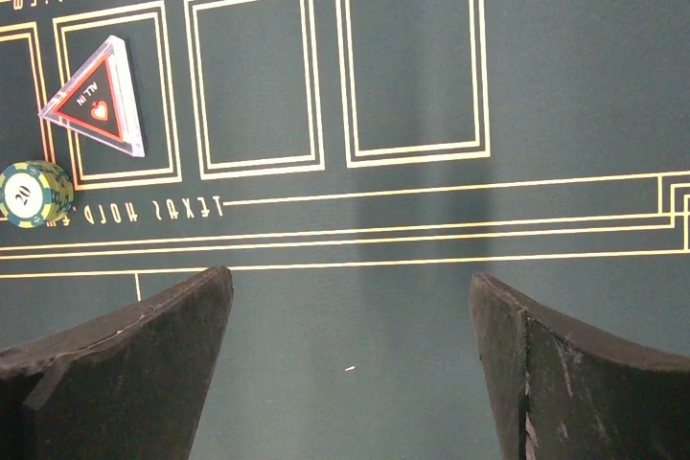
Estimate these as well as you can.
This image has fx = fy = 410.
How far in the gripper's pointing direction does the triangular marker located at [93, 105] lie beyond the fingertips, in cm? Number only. 13.3
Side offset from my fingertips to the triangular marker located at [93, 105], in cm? left by 16.0
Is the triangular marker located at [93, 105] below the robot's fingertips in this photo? no
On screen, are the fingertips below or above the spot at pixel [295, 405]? above
